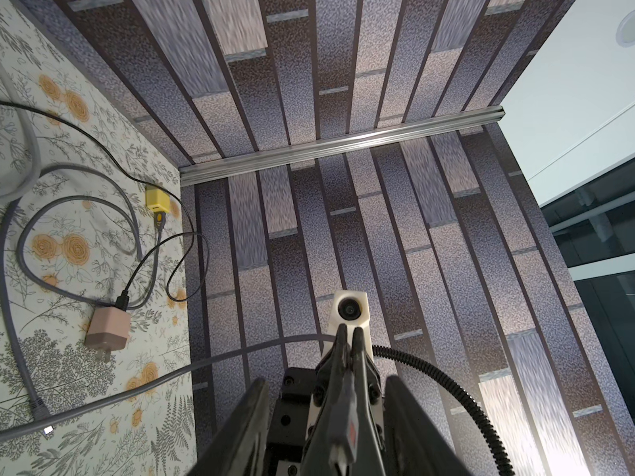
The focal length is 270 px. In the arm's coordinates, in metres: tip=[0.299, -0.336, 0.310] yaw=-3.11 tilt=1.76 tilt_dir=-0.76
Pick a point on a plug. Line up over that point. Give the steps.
Plug: at (344, 427)
Where the gripper would land: left of the image
Offset right in the image: about 0.010 m
Offset up in the image: about -0.012 m
Image right, in the arm's axes = (cos(yaw), sin(yaw)) = (cos(-3.11), sin(-3.11)) = (-1.000, -0.032)
Image up, in the arm's axes = (-sin(yaw), cos(yaw)) = (0.032, -1.000)
Move = offset right * image right + offset up * image up = 0.010 * (-1.000, -0.032) + (-0.012) * (0.032, -1.000) = (-0.010, 0.012) m
New position = tip + move = (0.299, -0.336) + (-0.010, 0.012) = (0.289, -0.324) m
Length of the move = sqrt((-0.010)^2 + 0.012^2) = 0.016 m
Lined up before the move (within 0.02 m)? 0.016 < 0.02, so yes
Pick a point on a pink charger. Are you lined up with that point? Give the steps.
Pink charger: at (108, 330)
Where the gripper would land: left of the image
Offset right in the image: about -0.091 m (measured parallel to the ground, though from here the point appears right of the landing spot)
Offset up in the image: about 0.247 m
Image right, in the arm's axes = (cos(yaw), sin(yaw)) = (cos(-3.11), sin(-3.11)) = (-1.000, -0.032)
Image up, in the arm's axes = (-sin(yaw), cos(yaw)) = (0.032, -1.000)
Move = offset right * image right + offset up * image up = -0.091 * (-1.000, -0.032) + 0.247 * (0.032, -1.000) = (0.099, -0.244) m
New position = tip + move = (0.299, -0.336) + (0.099, -0.244) = (0.398, -0.580) m
Length of the move = sqrt(0.099^2 + (-0.244)^2) = 0.263 m
Lined up (within 0.02 m)? 0.263 >= 0.02, so no
